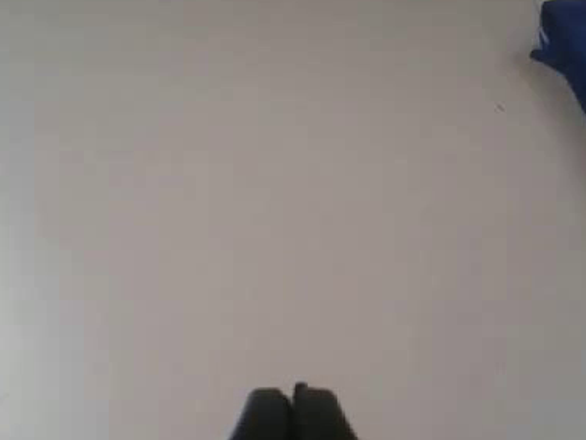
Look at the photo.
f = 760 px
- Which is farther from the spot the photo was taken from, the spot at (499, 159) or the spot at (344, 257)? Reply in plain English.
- The spot at (499, 159) is further.
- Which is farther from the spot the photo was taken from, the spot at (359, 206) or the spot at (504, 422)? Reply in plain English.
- The spot at (359, 206) is further.
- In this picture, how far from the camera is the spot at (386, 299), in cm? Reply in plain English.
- 30.1 cm from the camera.
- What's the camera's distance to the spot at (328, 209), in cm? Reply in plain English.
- It's about 34.6 cm away.
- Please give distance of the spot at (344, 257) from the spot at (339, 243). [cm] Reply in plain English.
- I'd say 0.9 cm.
